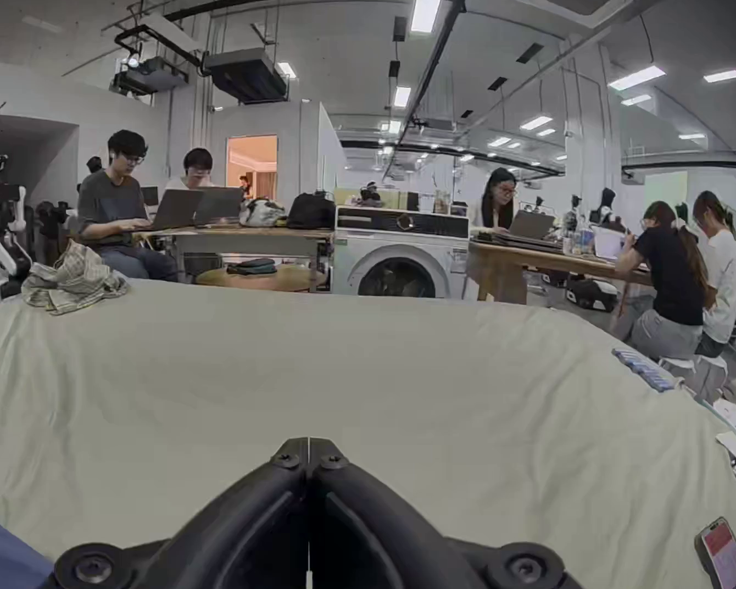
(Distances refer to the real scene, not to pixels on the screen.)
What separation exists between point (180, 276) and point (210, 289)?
2.674ft

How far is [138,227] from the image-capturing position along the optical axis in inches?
47.05

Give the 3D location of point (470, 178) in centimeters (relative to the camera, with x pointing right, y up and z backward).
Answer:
(269.4, 290.9, -743.8)

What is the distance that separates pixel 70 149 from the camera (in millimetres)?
2829

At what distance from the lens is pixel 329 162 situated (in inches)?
264.21

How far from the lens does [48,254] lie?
273.8cm

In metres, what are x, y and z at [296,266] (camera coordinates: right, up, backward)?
(-0.479, 0.191, -2.075)

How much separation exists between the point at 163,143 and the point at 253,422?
21.576 feet

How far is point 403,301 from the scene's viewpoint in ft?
3.136

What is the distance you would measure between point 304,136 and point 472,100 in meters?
4.880

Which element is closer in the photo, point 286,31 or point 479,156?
point 286,31

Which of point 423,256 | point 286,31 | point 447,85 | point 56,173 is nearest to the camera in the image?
point 423,256

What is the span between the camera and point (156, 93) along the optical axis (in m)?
4.329

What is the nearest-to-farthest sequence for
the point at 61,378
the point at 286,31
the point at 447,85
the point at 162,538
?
the point at 162,538, the point at 61,378, the point at 286,31, the point at 447,85

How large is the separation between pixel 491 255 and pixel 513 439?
1.090 meters

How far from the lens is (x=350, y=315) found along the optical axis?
781mm

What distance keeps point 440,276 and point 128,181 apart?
1.806 metres

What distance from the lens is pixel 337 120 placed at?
278.87 inches

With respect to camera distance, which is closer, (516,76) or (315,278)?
(315,278)

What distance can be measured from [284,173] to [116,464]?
624.2 cm

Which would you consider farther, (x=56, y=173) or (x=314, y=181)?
(x=314, y=181)

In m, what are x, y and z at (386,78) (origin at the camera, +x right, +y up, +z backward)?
(0.702, 5.321, -6.642)

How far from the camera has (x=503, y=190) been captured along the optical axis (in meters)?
1.913
